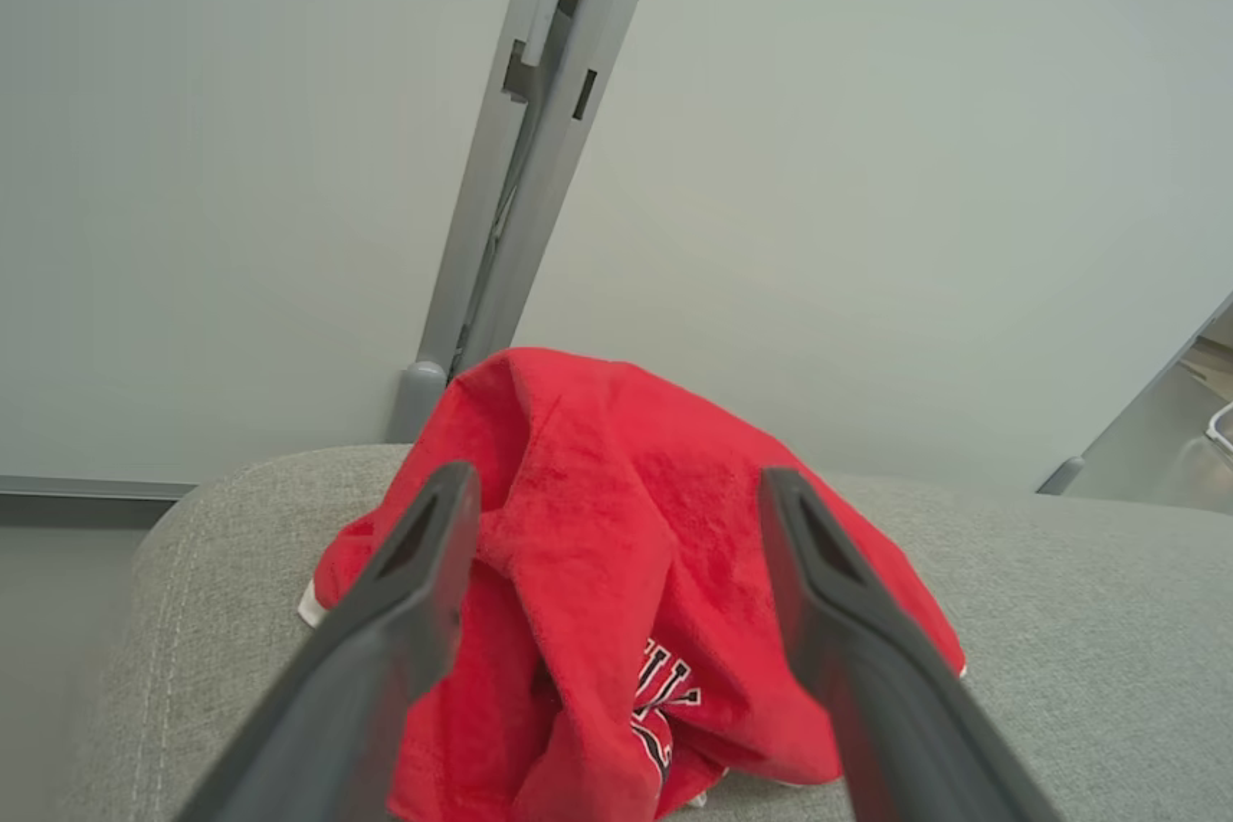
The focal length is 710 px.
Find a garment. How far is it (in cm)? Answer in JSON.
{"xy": [620, 691], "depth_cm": 16.6}
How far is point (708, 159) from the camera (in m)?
0.58
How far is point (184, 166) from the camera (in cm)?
46.4
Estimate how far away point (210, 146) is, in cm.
46.1
